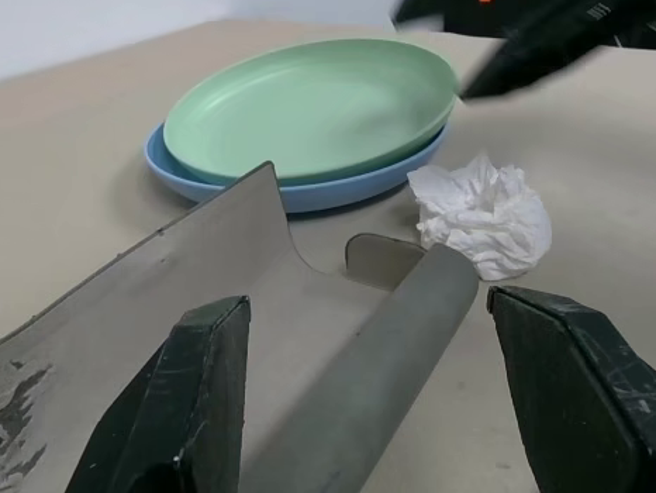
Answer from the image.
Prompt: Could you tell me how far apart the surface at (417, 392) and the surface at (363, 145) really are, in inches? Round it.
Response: approximately 8 in

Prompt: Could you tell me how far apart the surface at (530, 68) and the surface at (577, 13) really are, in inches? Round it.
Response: approximately 1 in

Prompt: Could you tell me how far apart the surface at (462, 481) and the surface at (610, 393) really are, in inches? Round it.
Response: approximately 4 in

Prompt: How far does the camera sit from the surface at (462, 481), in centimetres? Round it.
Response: approximately 17 cm

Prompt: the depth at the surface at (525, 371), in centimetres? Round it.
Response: approximately 9 cm

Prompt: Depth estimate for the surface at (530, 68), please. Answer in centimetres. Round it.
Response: approximately 21 cm

